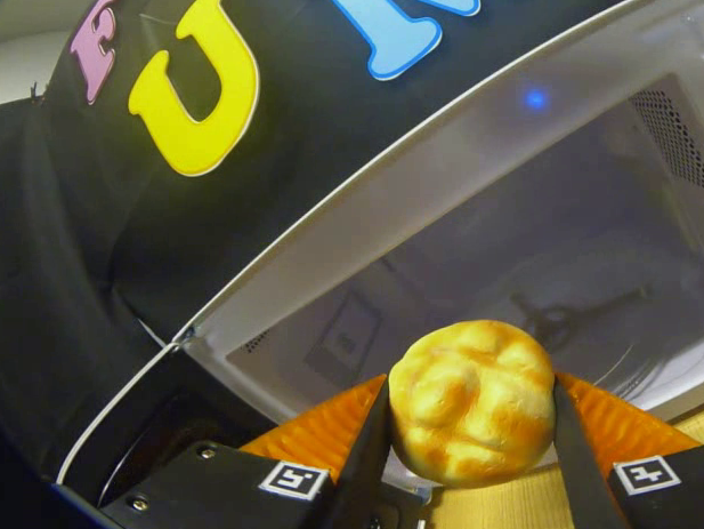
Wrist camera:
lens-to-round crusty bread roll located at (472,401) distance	0.108 meters
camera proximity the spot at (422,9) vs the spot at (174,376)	the spot at (174,376)
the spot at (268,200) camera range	0.565 meters
